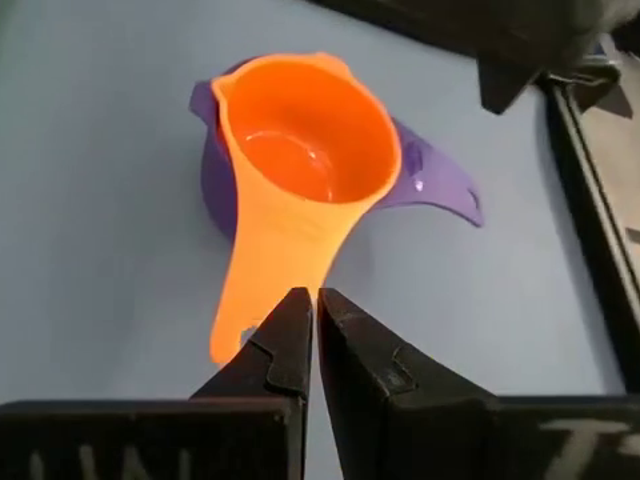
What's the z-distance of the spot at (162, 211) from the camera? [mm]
197
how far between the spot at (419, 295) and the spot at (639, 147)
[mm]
2565
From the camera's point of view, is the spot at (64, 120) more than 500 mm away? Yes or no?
no
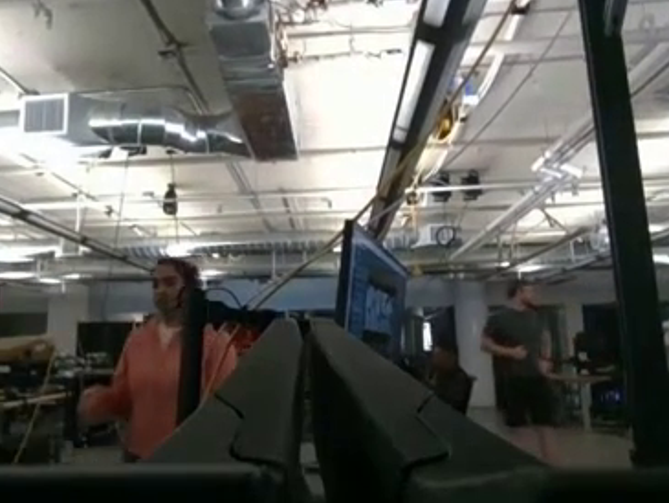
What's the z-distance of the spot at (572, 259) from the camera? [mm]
5745
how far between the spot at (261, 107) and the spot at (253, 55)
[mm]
513
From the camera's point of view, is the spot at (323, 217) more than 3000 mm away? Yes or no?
yes
